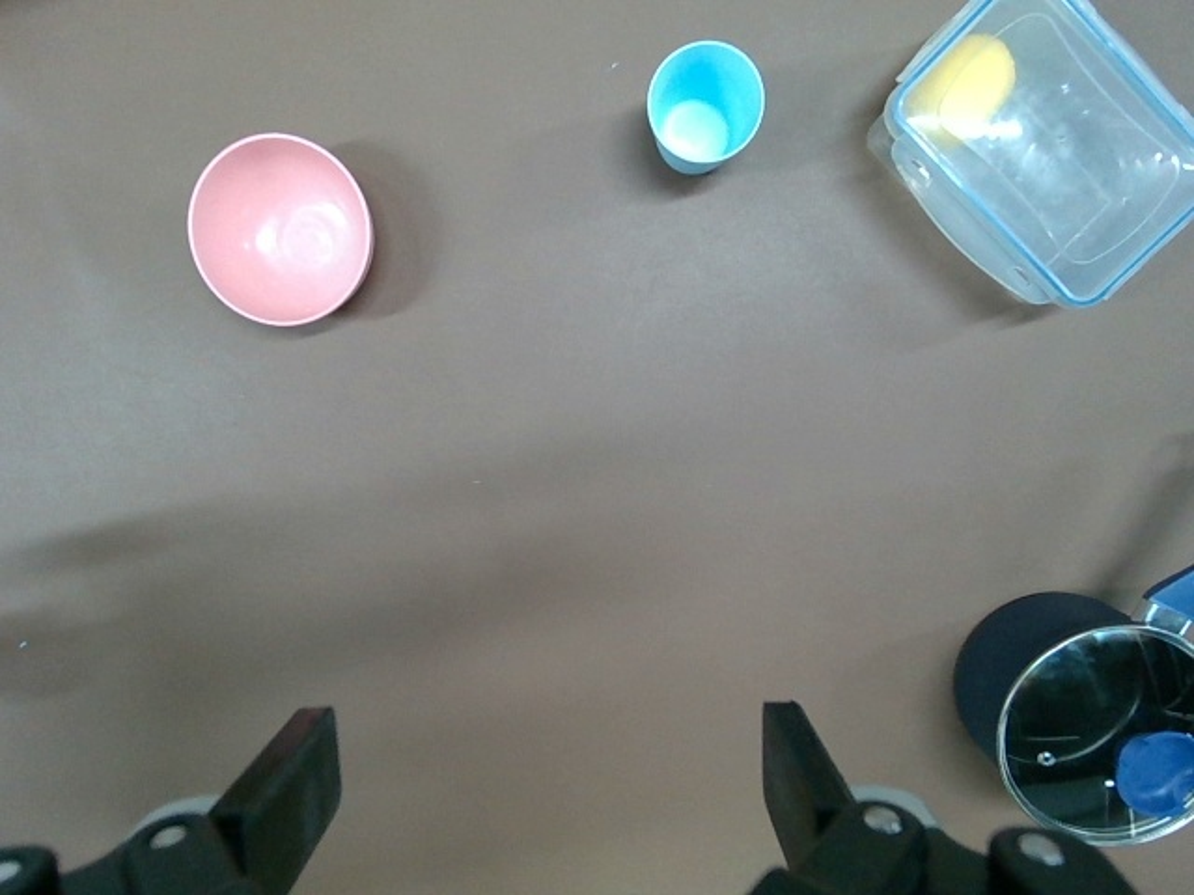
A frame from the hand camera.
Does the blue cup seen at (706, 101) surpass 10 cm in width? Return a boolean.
False
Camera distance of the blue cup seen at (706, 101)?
Approximately 54 cm
